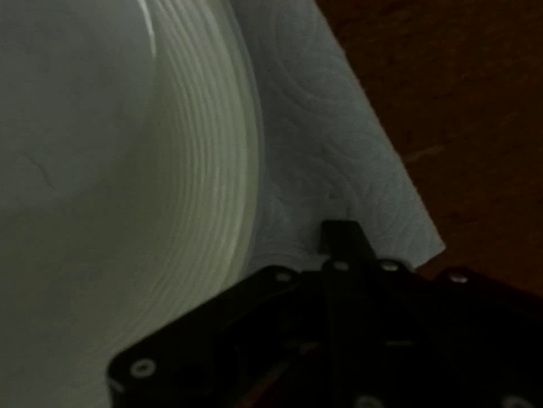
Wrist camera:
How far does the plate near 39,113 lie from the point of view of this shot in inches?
5.8 in

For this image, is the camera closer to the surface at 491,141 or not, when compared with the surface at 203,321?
No

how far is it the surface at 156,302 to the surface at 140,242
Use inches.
0.9 in

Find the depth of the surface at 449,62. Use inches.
6.4 in

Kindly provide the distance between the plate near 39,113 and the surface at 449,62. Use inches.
6.1 in

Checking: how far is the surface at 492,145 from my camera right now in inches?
6.8 in

